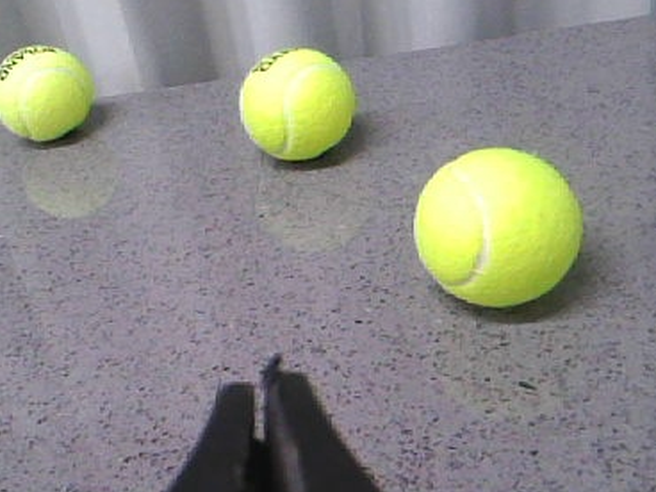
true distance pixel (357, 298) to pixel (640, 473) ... 14.3 cm.
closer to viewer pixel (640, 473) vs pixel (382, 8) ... Pixel (640, 473).
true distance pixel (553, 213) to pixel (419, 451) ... 10.8 cm.
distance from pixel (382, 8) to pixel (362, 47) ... 3.5 cm.
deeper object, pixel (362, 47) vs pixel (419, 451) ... Pixel (362, 47).
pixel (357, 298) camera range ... 40.6 cm.
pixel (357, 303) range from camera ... 40.2 cm.
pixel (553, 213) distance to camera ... 35.7 cm.
